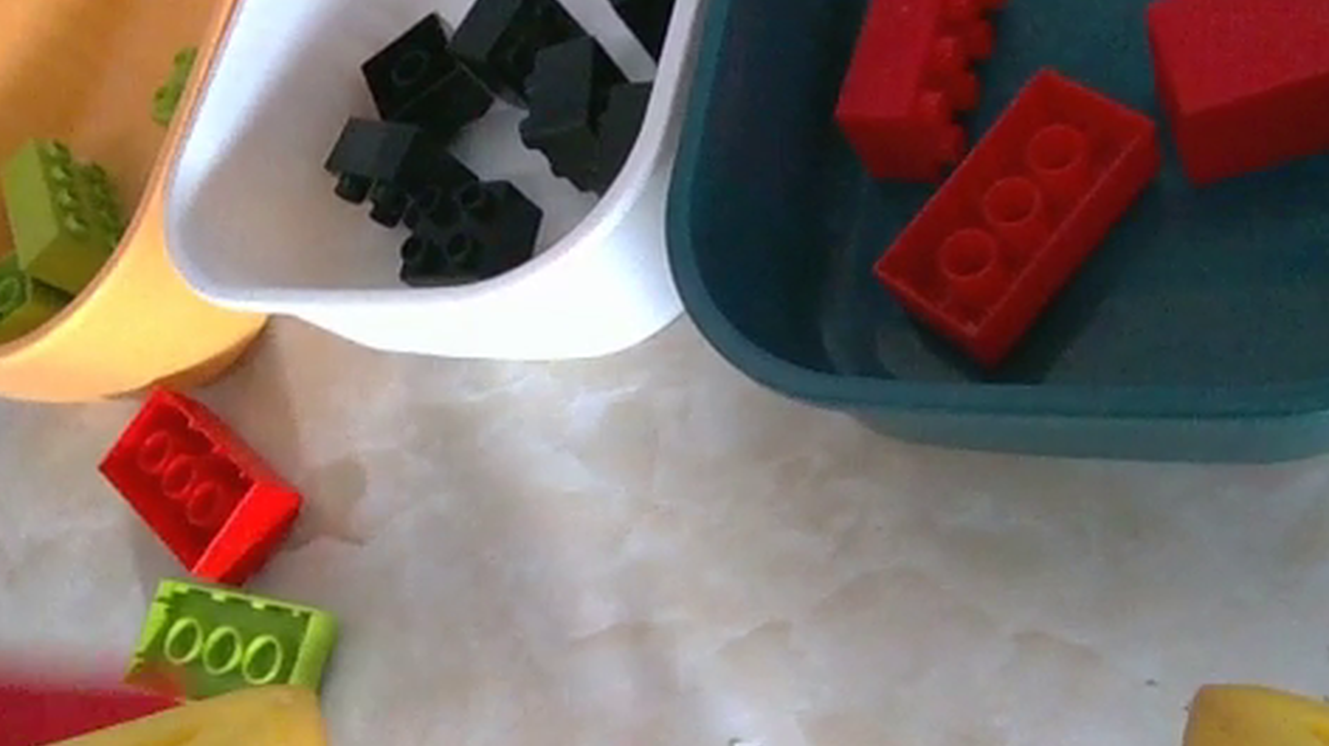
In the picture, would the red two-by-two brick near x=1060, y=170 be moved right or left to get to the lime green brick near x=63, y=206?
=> left
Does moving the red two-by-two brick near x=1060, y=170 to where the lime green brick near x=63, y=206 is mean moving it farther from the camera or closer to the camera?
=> farther
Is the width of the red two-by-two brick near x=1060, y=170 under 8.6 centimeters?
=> yep
